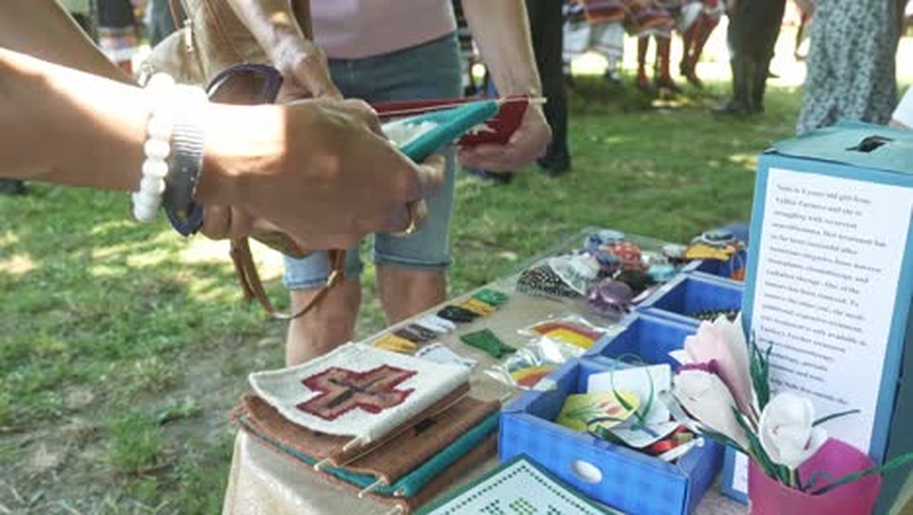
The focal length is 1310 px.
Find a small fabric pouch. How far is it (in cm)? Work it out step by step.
Position in the image: (437, 127)
Edges: (395, 141), (496, 108)
Apparent size = sqrt((496 - 395)**2 + (141 - 108)**2) = 106 px
Real size ~ 6.6 cm
Distance from the camera = focal length * real size / apparent size = 1310 * 6.6 / 106 = 81.6 cm
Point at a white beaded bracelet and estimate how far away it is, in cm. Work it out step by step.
Position in the image: (155, 151)
Edges: (145, 221), (164, 75)
Apparent size = sqrt((164 - 145)**2 + (221 - 75)**2) = 147 px
Real size ~ 7.2 cm
Distance from the camera = focal length * real size / apparent size = 1310 * 7.2 / 147 = 64.2 cm
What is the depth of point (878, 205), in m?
0.634
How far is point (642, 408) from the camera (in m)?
0.728
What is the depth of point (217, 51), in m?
0.937
